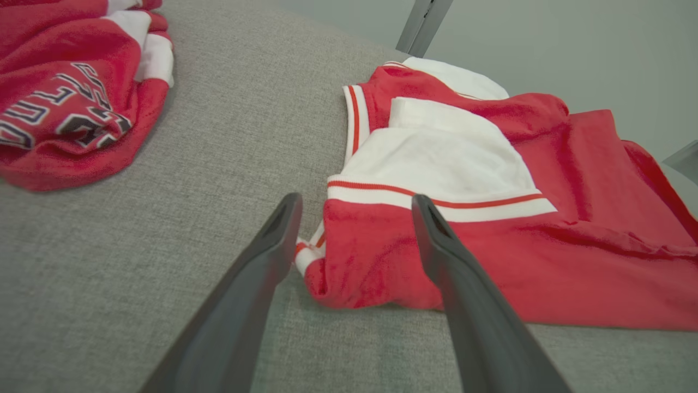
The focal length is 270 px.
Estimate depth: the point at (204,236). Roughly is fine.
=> That's 5 in.
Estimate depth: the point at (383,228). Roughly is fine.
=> That's 5 in.
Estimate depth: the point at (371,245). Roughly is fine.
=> That's 5 in.
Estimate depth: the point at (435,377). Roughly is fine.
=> That's 5 in.
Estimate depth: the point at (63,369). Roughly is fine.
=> That's 3 in.
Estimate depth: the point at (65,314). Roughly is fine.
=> That's 4 in.
